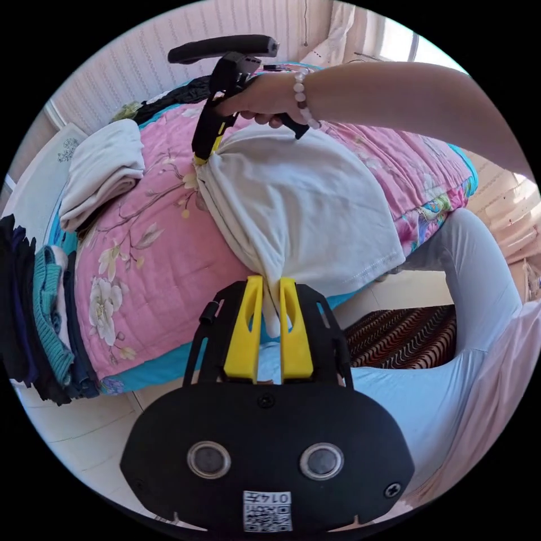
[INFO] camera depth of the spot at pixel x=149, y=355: 19 cm
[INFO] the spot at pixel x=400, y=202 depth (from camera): 22 cm
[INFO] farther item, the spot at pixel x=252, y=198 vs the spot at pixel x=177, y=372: the spot at pixel x=177, y=372
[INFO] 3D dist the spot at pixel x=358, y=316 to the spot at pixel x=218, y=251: 82 cm
